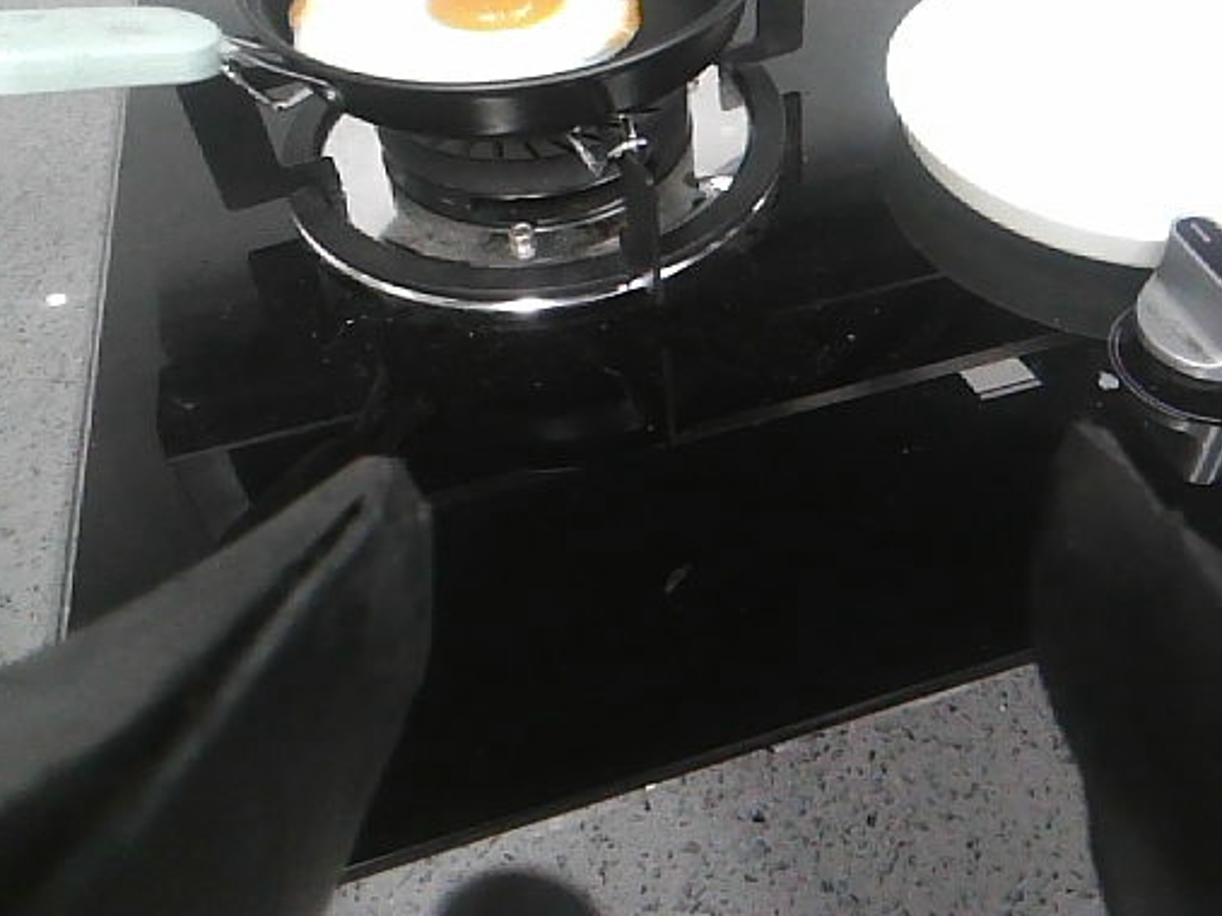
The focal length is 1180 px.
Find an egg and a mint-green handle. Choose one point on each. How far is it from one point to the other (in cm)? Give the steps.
Egg: pixel (435, 10), depth ≈ 37.0 cm
Mint-green handle: pixel (44, 49), depth ≈ 28.0 cm
Difference across the image ≈ 7.3 cm
Depth difference = 37.0 - 28.0 = 9.0 cm
Straight-line distance = sqrt(difference across the image^2 + depth difference^2) = sqrt(7.3^2 + 9.0^2) = 11.6 cm
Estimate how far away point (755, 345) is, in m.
0.361
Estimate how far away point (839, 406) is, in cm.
34.3
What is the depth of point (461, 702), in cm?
27.6
